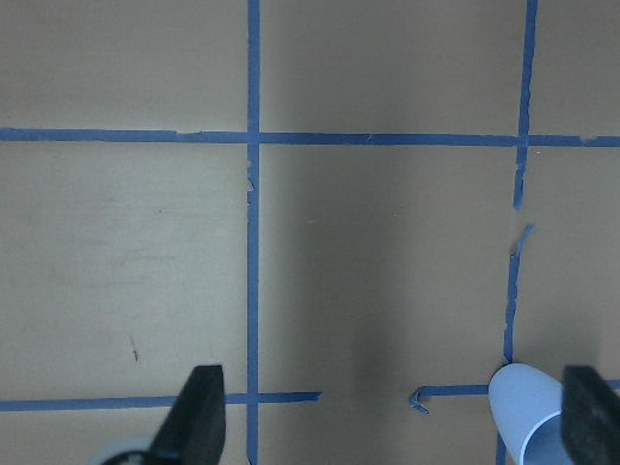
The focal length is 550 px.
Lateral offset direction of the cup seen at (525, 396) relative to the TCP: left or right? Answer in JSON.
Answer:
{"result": "right"}
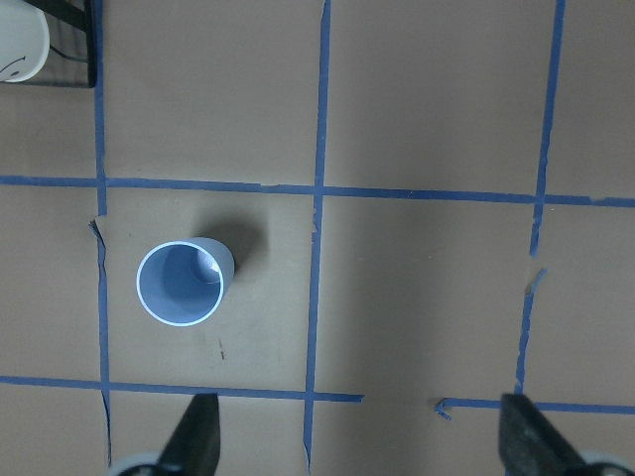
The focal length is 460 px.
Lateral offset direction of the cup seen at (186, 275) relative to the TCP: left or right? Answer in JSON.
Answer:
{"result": "left"}
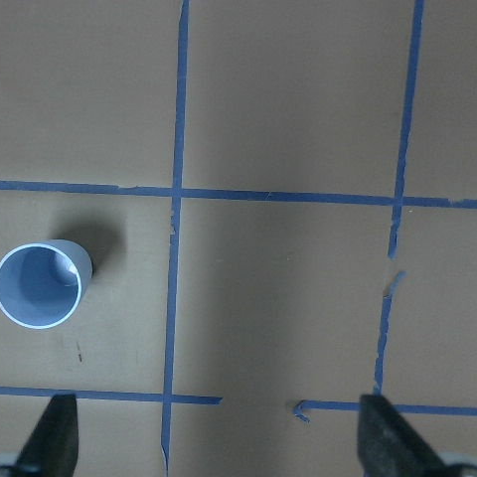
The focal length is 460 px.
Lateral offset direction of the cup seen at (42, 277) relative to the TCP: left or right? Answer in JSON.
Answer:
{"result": "left"}
